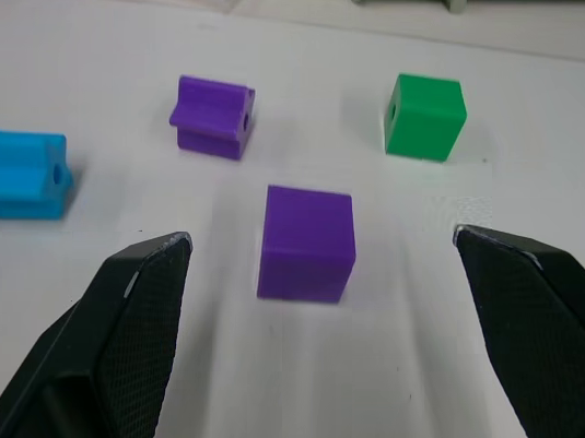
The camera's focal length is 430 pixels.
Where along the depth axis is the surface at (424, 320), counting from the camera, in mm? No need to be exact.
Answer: 151
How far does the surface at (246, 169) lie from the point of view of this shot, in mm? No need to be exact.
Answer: 192
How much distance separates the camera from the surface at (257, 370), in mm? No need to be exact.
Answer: 134
